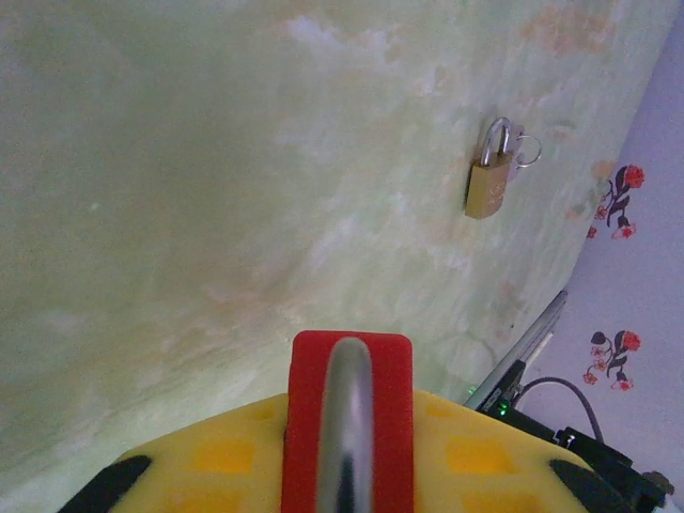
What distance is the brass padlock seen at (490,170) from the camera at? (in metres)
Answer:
approximately 0.175 m
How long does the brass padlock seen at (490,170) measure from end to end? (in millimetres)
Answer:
approximately 43 mm
